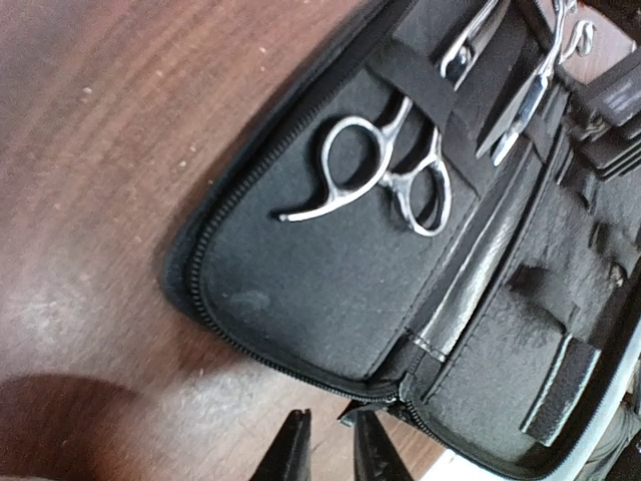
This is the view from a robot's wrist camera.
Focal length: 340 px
I'm aiming for the long scissors at pixel (462,55): left or right from here? Answer: right
The black pouch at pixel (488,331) sideways from the fingers: how far? Answer: right by 3.2 inches
Please tell me the depth of the long scissors at pixel (462,55) as seen from the camera. Answer: around 4.7 inches
Does the TCP fall short of the black pouch after 6 inches along its heading? Answer: no
